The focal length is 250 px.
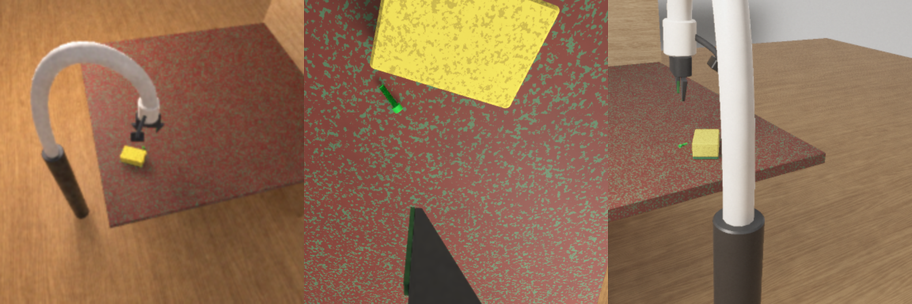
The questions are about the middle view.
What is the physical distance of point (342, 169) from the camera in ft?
0.757

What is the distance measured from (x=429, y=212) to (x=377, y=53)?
0.585ft

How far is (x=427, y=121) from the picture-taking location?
0.696ft

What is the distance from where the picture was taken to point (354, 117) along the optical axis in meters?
0.204

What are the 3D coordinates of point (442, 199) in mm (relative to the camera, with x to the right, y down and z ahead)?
(-14, 49, 262)

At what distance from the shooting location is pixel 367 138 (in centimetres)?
21.6

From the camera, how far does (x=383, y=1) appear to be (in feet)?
0.421

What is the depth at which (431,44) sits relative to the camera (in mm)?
142

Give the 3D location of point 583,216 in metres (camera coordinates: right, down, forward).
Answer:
(0.132, 0.068, 0.290)

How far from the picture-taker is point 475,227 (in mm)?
288

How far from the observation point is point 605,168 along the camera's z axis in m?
0.256

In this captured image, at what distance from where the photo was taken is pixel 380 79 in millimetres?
189

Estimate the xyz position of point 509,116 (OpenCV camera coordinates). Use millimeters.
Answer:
(43, -29, 217)
